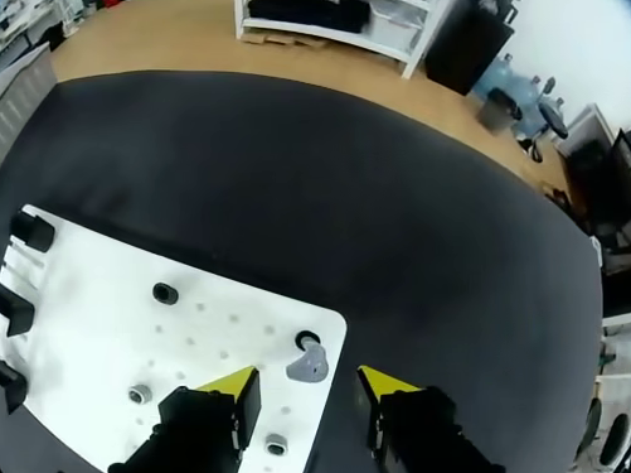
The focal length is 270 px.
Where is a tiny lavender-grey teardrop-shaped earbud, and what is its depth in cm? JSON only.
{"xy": [306, 365], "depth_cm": 10.6}
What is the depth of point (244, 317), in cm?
13.8
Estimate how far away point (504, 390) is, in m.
0.156
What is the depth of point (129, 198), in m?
0.148
